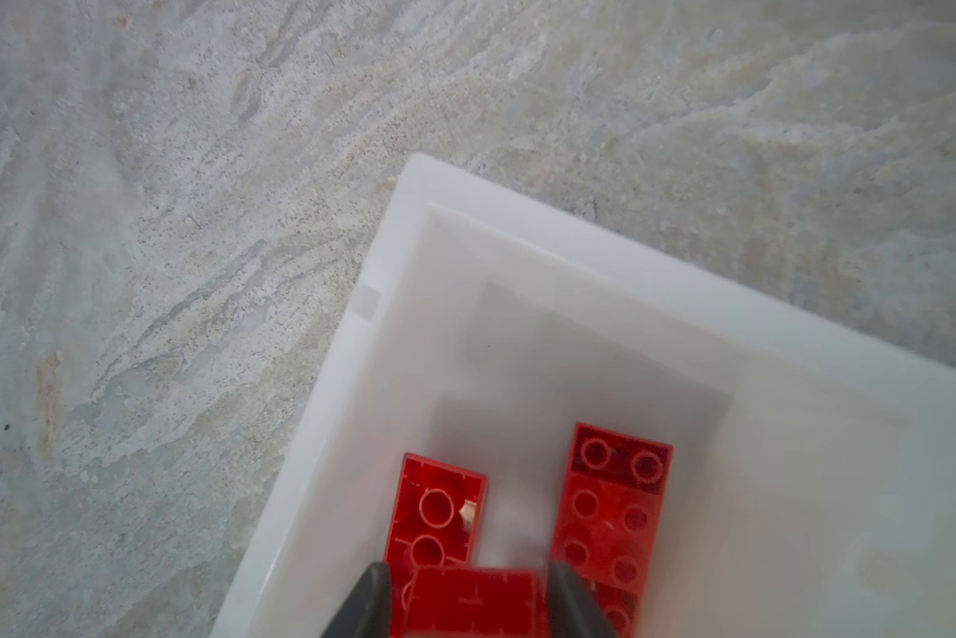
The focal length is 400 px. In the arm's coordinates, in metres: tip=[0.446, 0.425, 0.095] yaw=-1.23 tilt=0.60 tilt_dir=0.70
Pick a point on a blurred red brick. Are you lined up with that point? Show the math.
Blurred red brick: pixel (475, 608)
Where the gripper would land, going straight down: (465, 586)
Error right in the image ≈ 0.003 m
Error up in the image ≈ -0.004 m
Image right, in the arm's axes = (cos(yaw), sin(yaw)) = (cos(-1.23), sin(-1.23)) = (0.334, -0.942)
Image up, in the arm's axes = (-sin(yaw), cos(yaw)) = (0.942, 0.334)
Move = error right × image right + error up × image up = 0.003 × (0.334, -0.942) + (-0.004) × (0.942, 0.334) = (-0.003, -0.004) m
New position = tip + move = (0.446, 0.425) + (-0.003, -0.004) = (0.443, 0.421) m
Length of the move = √((-0.003)² + (-0.004)²) = 0.005 m
Lined up (within 0.02 m)? 0.005 < 0.02, so yes
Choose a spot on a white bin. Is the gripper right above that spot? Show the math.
White bin: pixel (607, 253)
Where the gripper would land, going straight down: (465, 586)
Error right in the image ≈ 0.033 m
Error up in the image ≈ 0.070 m
Image right, in the arm's axes = (cos(yaw), sin(yaw)) = (cos(-1.23), sin(-1.23)) = (0.334, -0.942)
Image up, in the arm's axes = (-sin(yaw), cos(yaw)) = (0.942, 0.334)
Move = error right × image right + error up × image up = 0.033 × (0.334, -0.942) + 0.070 × (0.942, 0.334) = (0.077, -0.008) m
New position = tip + move = (0.446, 0.425) + (0.077, -0.008) = (0.523, 0.417) m
Length of the move = √(0.077² + (-0.008)²) = 0.077 m
Lined up (within 0.02 m)? 0.077 ≥ 0.02, so no
